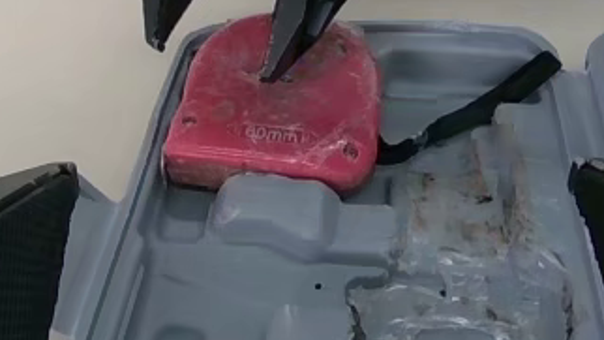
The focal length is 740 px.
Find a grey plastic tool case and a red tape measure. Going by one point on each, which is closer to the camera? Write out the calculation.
Grey plastic tool case: pixel (460, 295), depth ≈ 18.3 cm
Red tape measure: pixel (273, 115), depth ≈ 21.1 cm
Comparison: 18.3 < 21.1
Closer to the camera: grey plastic tool case
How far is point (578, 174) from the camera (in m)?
0.097
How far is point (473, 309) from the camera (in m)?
0.180
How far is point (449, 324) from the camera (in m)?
0.178
